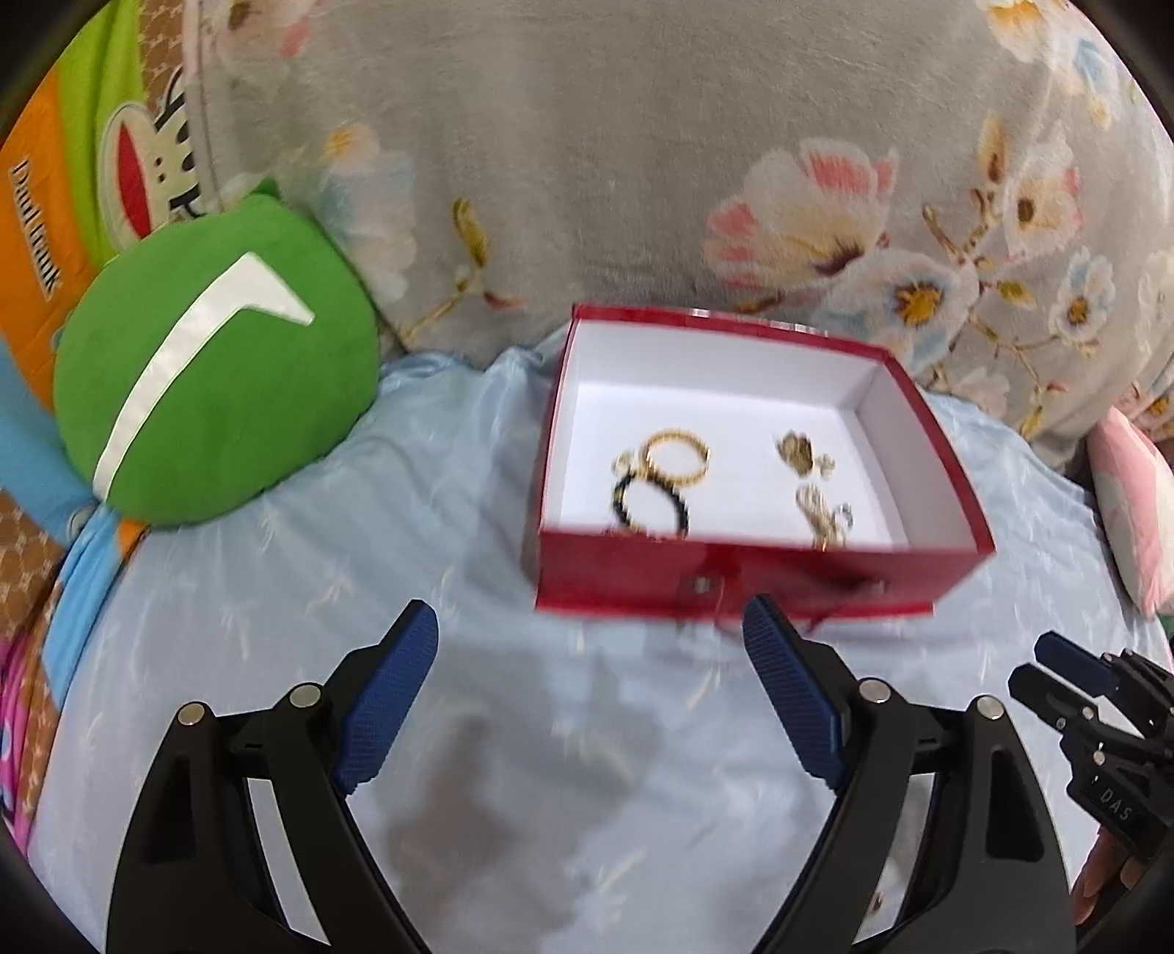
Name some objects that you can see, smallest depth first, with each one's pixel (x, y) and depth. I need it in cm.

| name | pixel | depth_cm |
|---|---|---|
| gold earring | [796, 449] | 38.7 |
| red and white box | [775, 409] | 43.9 |

